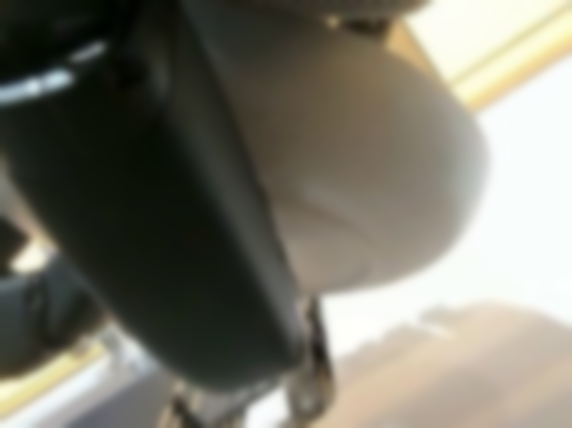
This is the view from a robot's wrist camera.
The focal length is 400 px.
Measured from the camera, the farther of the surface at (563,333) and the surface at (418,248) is the surface at (563,333).
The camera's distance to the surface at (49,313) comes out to 146 millimetres.
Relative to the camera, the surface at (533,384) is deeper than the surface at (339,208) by 124 millimetres.
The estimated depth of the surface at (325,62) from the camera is 98 millimetres.
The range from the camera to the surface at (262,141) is 100 millimetres.
